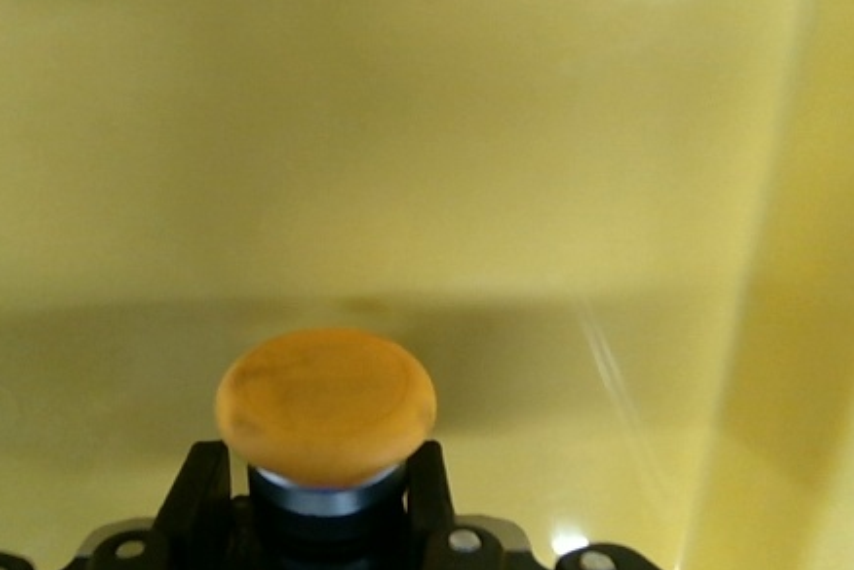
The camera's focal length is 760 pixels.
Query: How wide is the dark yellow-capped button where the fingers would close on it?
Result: Around 0.039 meters across.
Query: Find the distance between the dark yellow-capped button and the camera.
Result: Close to 0.131 meters.
